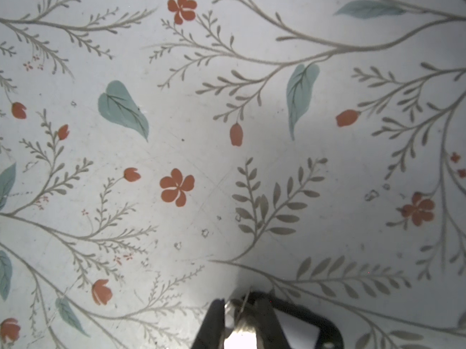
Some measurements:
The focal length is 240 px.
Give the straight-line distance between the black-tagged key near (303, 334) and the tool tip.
3.3 cm.
